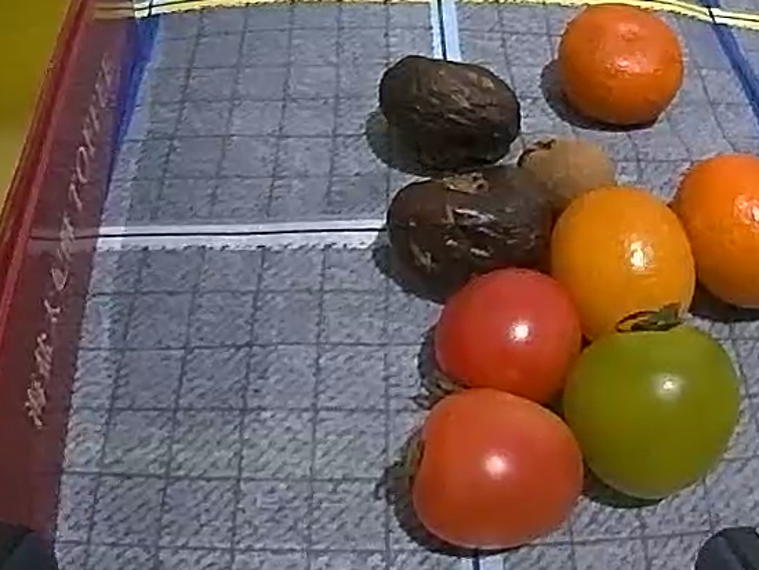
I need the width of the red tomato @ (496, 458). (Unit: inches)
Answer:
The red tomato @ (496, 458) is approximately 1.3in in width.
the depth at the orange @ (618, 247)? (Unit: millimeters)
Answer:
The orange @ (618, 247) lies at roughly 181mm from the camera.
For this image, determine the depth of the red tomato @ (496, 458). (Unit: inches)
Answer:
The red tomato @ (496, 458) is at a depth of 6.0in.
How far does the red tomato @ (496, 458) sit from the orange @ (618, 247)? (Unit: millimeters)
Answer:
The vector from the orange @ (618, 247) to the red tomato @ (496, 458) has a length of 59mm.
